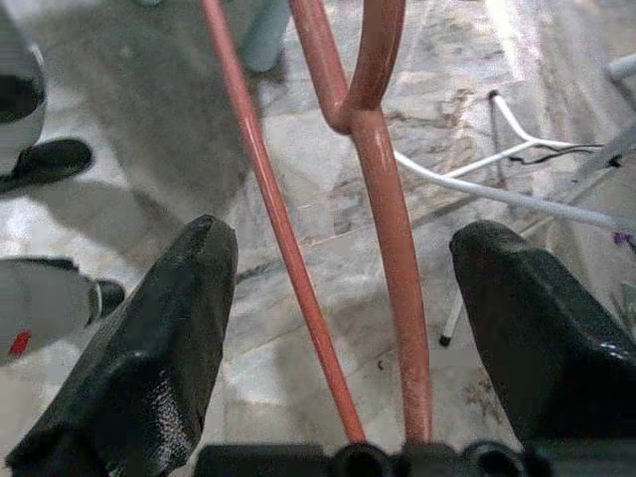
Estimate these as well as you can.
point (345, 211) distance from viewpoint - 0.965 metres
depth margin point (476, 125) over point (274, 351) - 0.332 metres
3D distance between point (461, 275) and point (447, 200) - 1.053 metres
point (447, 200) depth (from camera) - 1.103 metres
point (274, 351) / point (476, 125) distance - 0.860 metres
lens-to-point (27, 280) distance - 0.292 metres
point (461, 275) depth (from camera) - 0.104 metres
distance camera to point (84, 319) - 0.419 metres
